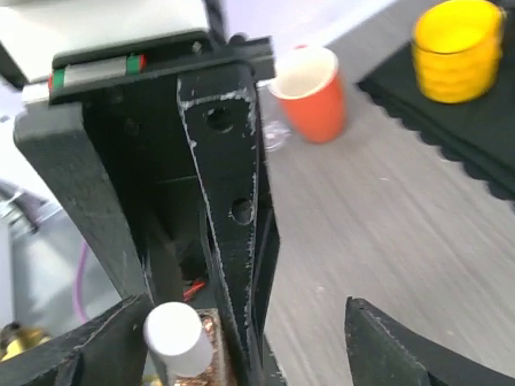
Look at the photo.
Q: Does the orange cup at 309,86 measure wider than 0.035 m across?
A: yes
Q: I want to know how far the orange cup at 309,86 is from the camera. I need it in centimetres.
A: ~56.2 cm
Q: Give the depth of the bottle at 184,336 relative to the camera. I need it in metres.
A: ~0.124 m
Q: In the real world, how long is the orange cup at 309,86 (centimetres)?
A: ~12.1 cm
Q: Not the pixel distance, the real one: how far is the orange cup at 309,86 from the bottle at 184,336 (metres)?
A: ~0.502 m
